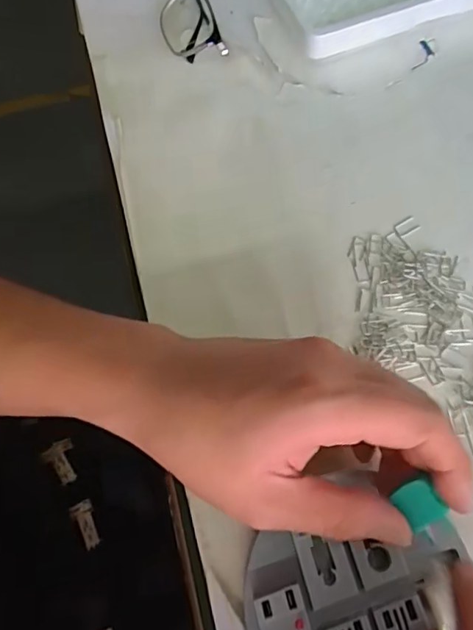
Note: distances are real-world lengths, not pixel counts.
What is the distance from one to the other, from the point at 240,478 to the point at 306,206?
7.00 inches

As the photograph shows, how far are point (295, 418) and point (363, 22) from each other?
28.8cm

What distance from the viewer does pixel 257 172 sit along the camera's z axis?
13.33 inches

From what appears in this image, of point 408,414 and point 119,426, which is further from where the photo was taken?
point 119,426

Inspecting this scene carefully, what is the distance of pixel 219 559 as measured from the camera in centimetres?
26.7

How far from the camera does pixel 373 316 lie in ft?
0.980

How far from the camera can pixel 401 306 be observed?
0.300m

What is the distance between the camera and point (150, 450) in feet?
0.751

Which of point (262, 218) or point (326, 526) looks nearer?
point (326, 526)

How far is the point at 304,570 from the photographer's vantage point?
0.807 feet

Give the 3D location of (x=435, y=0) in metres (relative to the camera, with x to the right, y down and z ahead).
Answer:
(0.144, -0.227, 0.342)

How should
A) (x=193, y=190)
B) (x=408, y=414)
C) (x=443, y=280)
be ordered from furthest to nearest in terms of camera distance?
(x=193, y=190) > (x=443, y=280) > (x=408, y=414)

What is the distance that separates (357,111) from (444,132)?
61 millimetres

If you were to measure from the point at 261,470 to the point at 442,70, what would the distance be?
30.9cm

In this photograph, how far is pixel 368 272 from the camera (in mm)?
309

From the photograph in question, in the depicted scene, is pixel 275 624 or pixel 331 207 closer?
pixel 275 624

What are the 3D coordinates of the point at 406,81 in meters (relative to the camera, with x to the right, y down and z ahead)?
(0.123, -0.169, 0.351)

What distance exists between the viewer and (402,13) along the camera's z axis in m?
0.340

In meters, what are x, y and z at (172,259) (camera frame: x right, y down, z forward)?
(-0.038, -0.034, 0.320)

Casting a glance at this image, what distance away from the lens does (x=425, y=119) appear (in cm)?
33.5

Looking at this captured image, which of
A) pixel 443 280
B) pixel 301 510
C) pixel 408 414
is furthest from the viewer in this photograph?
pixel 443 280

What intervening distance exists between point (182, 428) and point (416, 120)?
10.16 inches

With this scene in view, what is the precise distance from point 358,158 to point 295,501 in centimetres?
21.5
